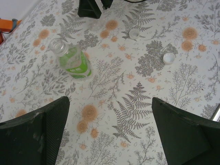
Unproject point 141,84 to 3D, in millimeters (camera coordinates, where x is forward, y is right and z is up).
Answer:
(371, 90, -6)

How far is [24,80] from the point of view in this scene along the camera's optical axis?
0.45 m

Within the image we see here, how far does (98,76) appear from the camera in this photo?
0.40 metres

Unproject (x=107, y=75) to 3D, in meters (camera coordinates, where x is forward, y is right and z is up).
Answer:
(0.398, -0.004, 0.023)

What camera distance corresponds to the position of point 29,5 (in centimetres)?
56.0

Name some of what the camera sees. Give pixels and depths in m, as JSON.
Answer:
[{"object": "white cap", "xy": [169, 58], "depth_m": 0.370}, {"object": "paler cap", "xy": [134, 33], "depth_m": 0.419}, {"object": "green-tinted bottle", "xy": [72, 60], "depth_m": 0.301}]

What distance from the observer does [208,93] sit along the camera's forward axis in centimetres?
33.4

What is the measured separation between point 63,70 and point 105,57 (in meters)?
0.14

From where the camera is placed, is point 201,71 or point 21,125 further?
point 201,71

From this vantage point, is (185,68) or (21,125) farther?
(185,68)

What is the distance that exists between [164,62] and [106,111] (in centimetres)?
20.9

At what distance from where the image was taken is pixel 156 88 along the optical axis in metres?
0.36

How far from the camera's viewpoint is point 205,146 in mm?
66

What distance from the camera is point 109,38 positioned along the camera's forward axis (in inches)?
17.05

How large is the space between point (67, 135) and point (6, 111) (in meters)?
0.23

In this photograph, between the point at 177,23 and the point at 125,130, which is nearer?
the point at 125,130

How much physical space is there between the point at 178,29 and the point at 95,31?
0.26 metres

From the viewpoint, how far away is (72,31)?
469 mm
